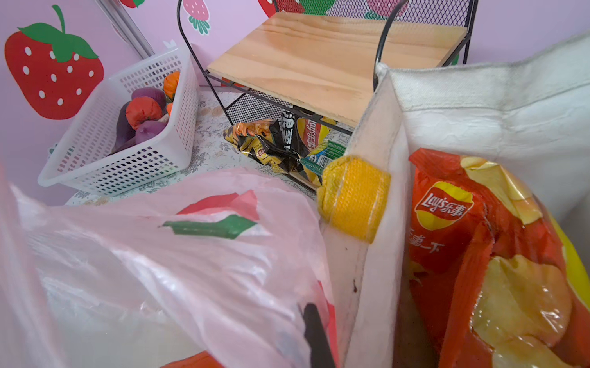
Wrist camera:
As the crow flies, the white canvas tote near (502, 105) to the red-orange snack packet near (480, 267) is 8.5 centimetres.
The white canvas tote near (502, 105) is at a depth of 14.1 centimetres.
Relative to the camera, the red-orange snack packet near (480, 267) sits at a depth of 14.3 centimetres.
